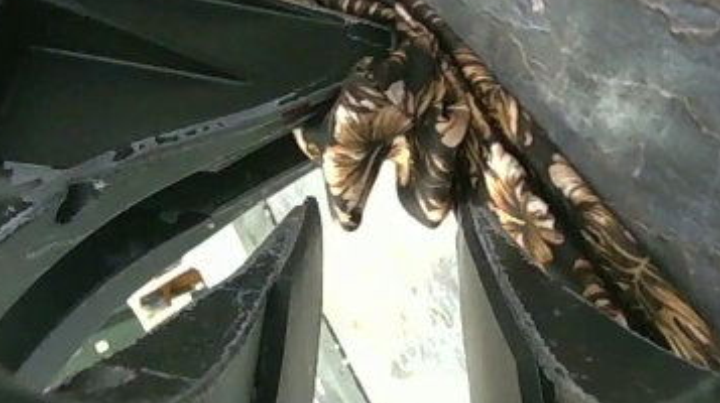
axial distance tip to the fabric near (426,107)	0.026m
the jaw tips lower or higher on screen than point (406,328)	higher
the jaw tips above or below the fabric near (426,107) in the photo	below
